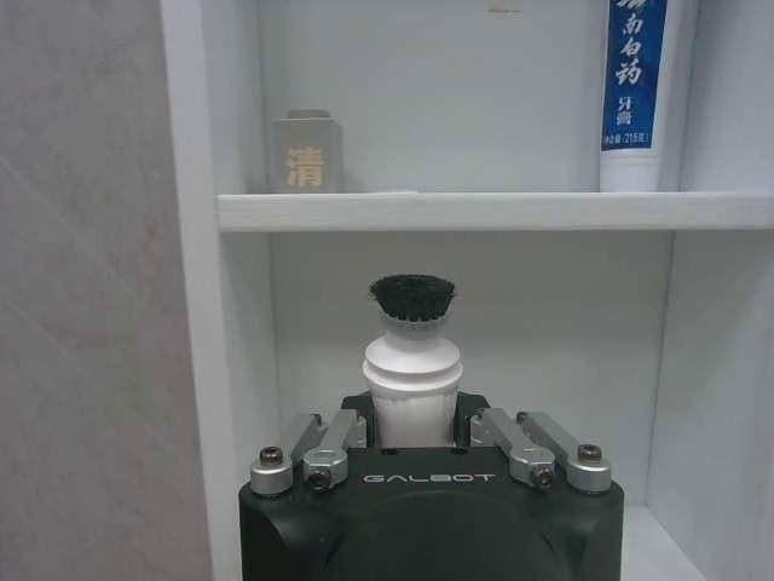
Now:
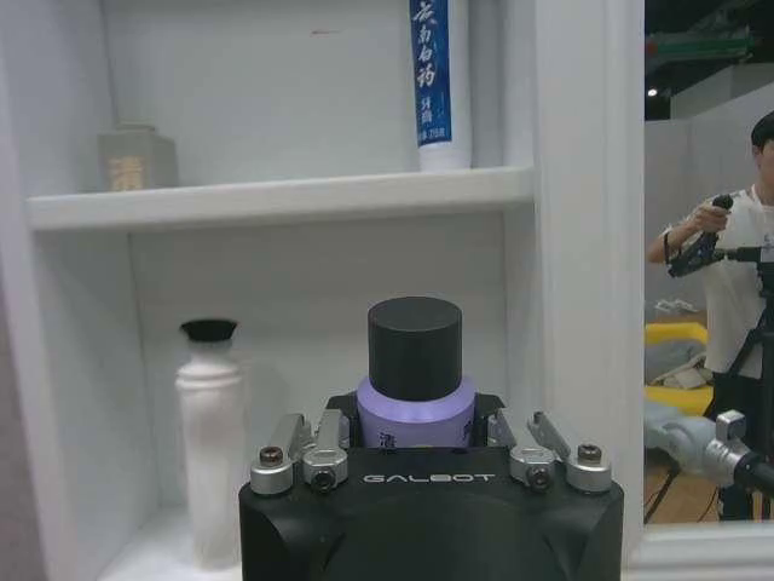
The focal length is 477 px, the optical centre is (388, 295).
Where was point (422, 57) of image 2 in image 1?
[627, 50]
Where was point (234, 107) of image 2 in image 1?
[396, 90]
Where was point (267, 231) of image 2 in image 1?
[421, 230]
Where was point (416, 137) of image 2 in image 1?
[602, 138]
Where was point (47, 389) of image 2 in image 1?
[227, 406]
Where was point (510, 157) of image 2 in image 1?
[717, 170]
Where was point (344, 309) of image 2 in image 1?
[495, 316]
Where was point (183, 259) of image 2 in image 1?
[326, 256]
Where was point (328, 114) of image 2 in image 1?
[501, 105]
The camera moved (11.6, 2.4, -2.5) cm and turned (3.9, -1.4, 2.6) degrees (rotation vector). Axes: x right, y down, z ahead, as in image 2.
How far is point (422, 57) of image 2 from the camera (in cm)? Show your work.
Match in image 1: (627, 50)
Lens distortion: small
Without the rotation = (627, 50) rotated by (-3.9, 1.4, -2.6) degrees = (623, 77)
Parallax in x = 623 - 422 = 201 px
Pixels from centre = 623 - 388 = 235 px
Depth = (focal length * move right - pixels from centre * move ahead) / parallax = (477 * 11.6 - 235 * (-2.5)) / 201 = (5533.2 - (-587.5)) / 201 = 6120.7 / 201 = 30.5 cm
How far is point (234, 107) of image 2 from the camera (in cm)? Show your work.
Match in image 1: (396, 90)
Lens distortion: small
Without the rotation = (396, 90) rotated by (-3.9, 1.4, -2.6) degrees = (399, 127)
Parallax in x = 399 - 234 = 165 px
Pixels from centre = 399 - 388 = 11 px
Depth = (focal length * move right - pixels from centre * move ahead) / parallax = (477 * 11.6 - 11 * (-2.5)) / 165 = (5533.2 - (-27.5)) / 165 = 5560.7 / 165 = 33.7 cm
